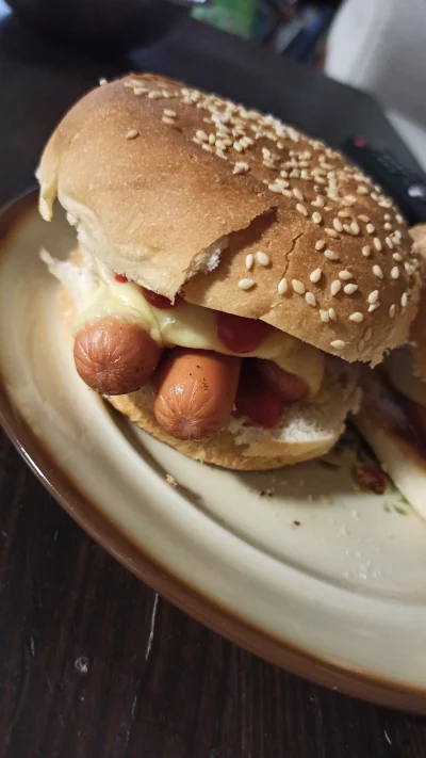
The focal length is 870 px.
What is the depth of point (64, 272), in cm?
26.6
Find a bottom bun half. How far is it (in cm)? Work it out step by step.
Position in the image: (246, 436)
Edges: (105, 398), (342, 430)
Size in pixels = sqrt((342 - 105)^2 + (430 - 398)^2) = 239 px
Real size ≈ 6.8 cm
Distance from the camera = focal length * real size / size in pixels = 870 * 6.8 / 239 = 24.8 cm
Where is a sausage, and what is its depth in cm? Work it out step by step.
Position in the image: (196, 392)
Edges: (173, 436), (216, 353)
Size in pixels = sqrt((216 - 173)^2 + (436 - 353)^2) = 93 px
Real size ≈ 2.4 cm
Distance from the camera = focal length * real size / size in pixels = 870 * 2.4 / 93 = 22.5 cm
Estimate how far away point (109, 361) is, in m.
0.22
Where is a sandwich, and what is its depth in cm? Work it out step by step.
Position in the image: (222, 270)
Edges: (84, 97), (343, 426)
Size in pixels = sqrt((343 - 84)^2 + (426 - 97)^2) = 419 px
Real size ≈ 11.1 cm
Distance from the camera = focal length * real size / size in pixels = 870 * 11.1 / 419 = 23.0 cm
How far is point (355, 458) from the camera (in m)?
0.27
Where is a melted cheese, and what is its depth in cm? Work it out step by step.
Position in the image: (198, 329)
Edges: (89, 300), (322, 368)
Size in pixels = sqrt((322 - 89)^2 + (368 - 300)^2) = 243 px
Real size ≈ 6.4 cm
Distance from the camera = focal length * real size / size in pixels = 870 * 6.4 / 243 = 22.9 cm
